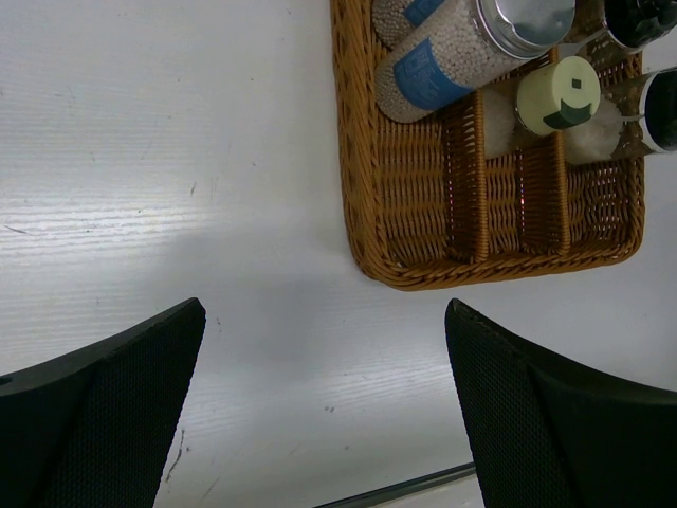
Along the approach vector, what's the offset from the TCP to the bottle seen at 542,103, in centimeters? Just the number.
18.8
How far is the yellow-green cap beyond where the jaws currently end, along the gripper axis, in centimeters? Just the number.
18.6
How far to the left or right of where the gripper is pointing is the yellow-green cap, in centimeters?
15.8 to the right
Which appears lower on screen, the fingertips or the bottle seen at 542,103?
the fingertips
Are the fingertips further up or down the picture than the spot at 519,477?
up
